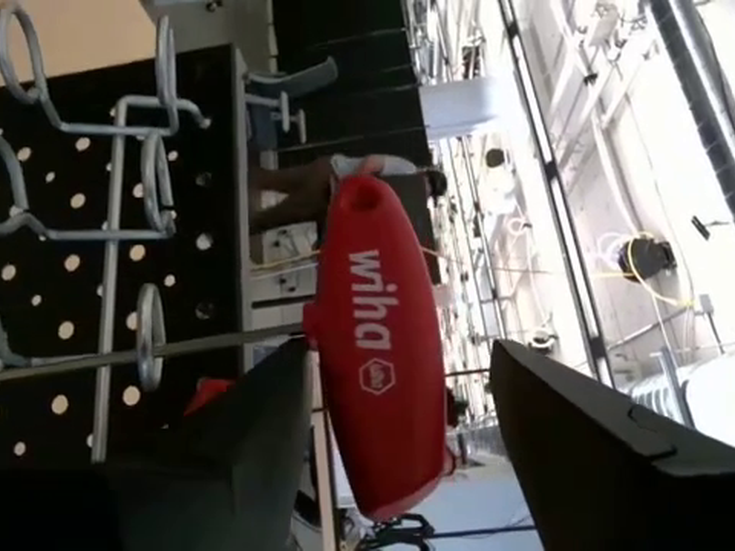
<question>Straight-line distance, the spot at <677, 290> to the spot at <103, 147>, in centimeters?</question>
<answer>363.1 cm</answer>
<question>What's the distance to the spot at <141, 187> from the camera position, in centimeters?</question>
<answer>18.7 cm</answer>
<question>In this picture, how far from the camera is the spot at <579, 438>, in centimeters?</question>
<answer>7.4 cm</answer>
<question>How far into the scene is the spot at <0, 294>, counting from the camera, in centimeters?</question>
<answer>18.9 cm</answer>
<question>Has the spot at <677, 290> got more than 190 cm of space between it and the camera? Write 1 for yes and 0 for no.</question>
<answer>1</answer>
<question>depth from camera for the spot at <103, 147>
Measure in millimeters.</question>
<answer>198 mm</answer>
